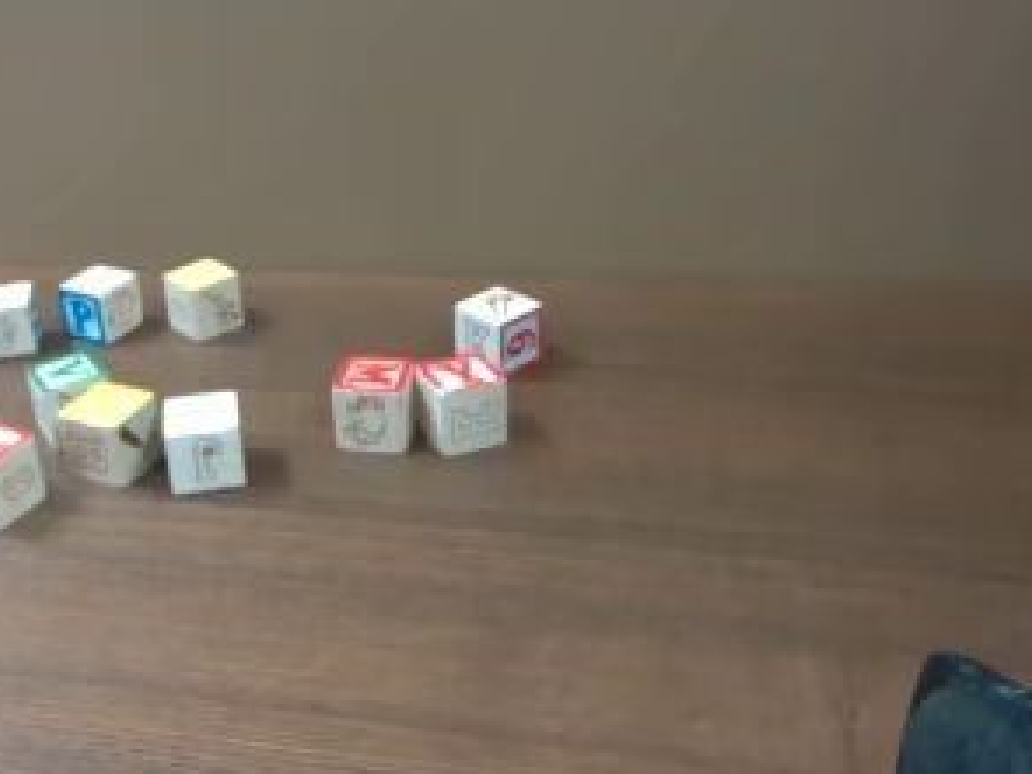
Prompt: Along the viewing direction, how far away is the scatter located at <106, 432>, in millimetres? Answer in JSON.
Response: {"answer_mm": 458}

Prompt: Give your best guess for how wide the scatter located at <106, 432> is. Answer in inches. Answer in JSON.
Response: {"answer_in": 1.5}

